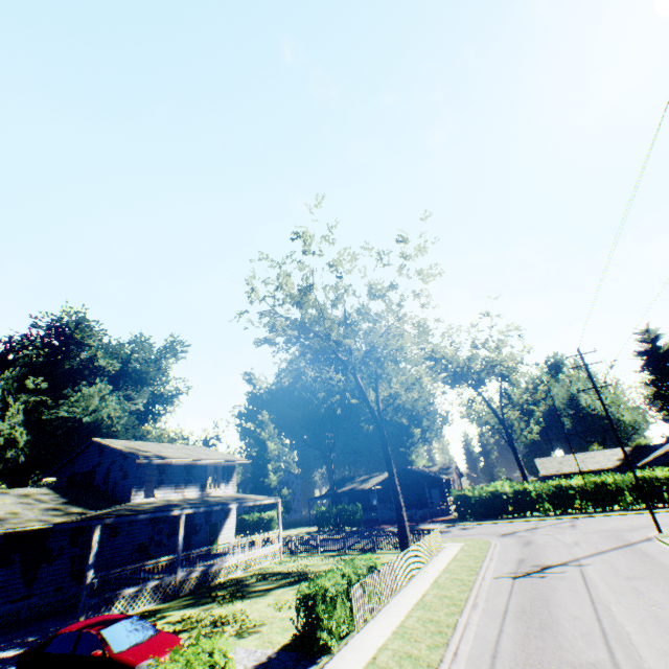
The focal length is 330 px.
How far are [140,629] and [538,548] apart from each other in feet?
70.0

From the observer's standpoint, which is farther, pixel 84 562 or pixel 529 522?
pixel 529 522

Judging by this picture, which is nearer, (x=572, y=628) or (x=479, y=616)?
(x=572, y=628)

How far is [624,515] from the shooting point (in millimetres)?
28203

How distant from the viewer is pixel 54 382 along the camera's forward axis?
38969mm

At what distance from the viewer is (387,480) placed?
4891 cm

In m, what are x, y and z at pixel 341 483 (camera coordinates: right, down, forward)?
(1.20, 26.30, 59.06)

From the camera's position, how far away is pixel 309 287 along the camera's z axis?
23.2 m

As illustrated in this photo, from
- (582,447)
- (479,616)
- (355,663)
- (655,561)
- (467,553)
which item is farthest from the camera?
(582,447)

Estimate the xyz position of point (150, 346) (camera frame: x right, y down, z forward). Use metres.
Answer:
(-27.22, 1.77, 49.34)

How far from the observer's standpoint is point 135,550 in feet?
72.9

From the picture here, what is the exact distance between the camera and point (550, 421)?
247ft

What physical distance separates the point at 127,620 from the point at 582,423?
274 ft

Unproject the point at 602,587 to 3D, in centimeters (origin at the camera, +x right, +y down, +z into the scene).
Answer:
(1023, 967, 1277)

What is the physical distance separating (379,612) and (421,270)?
1821cm

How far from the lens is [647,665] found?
7.74 m

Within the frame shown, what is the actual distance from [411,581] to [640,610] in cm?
879

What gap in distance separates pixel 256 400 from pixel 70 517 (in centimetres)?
5662

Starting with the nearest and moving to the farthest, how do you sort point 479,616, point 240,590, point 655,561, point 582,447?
point 479,616 < point 655,561 < point 240,590 < point 582,447

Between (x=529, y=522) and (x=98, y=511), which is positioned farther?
(x=529, y=522)

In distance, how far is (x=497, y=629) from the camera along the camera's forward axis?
10406mm

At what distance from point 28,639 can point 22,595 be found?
336cm

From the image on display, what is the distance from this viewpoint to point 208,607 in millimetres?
16172
